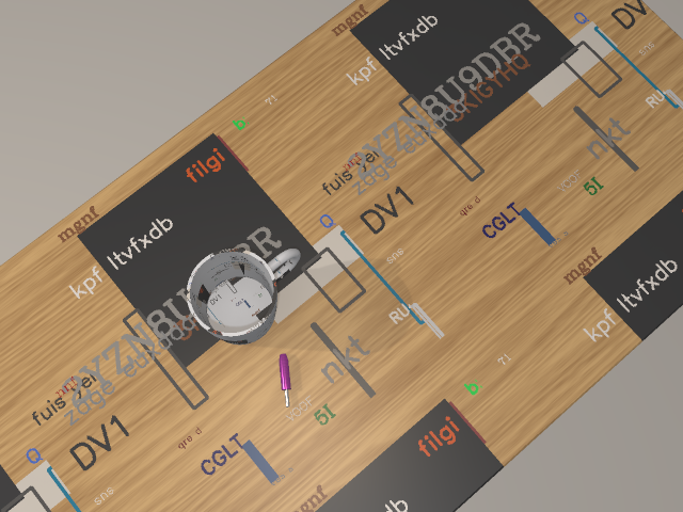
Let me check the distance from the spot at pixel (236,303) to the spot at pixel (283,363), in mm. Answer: ~82 mm.
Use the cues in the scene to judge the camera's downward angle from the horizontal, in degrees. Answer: ~74 degrees.
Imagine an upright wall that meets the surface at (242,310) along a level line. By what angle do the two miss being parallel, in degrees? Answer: ~90 degrees.
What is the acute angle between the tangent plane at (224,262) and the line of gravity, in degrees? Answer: ~4 degrees.
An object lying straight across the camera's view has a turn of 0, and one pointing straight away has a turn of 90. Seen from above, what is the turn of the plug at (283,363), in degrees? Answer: ~84 degrees.
